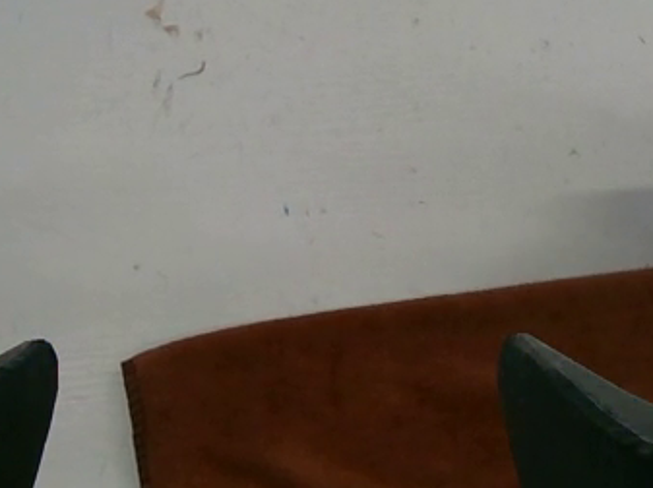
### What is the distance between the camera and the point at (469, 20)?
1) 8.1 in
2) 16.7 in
2

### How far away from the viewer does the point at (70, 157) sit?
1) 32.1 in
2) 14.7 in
2

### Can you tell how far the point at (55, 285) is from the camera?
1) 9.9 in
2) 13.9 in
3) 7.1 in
2

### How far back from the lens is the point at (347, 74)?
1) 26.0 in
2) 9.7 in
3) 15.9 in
3

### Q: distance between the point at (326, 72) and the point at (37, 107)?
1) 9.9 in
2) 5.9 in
2

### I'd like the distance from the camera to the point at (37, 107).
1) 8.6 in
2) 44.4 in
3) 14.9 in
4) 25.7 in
3

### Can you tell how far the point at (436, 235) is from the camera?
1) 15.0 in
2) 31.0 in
1

